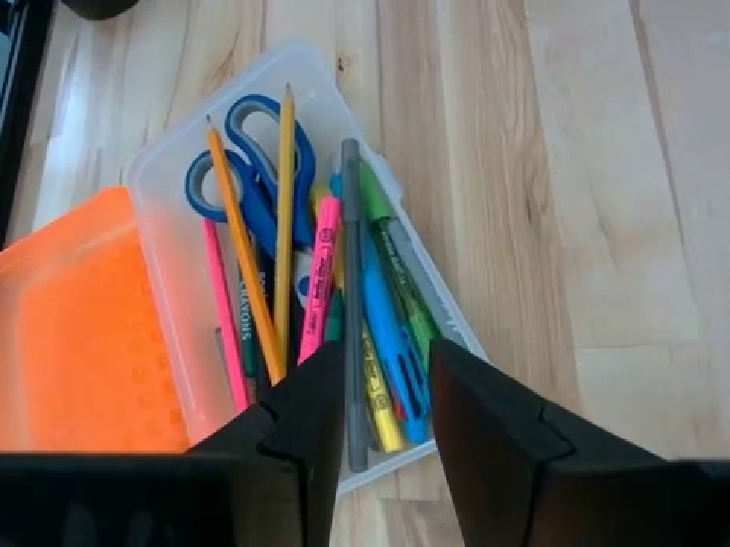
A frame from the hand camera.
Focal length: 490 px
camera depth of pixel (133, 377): 28.0 cm
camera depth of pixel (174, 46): 35.9 cm
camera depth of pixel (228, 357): 25.0 cm
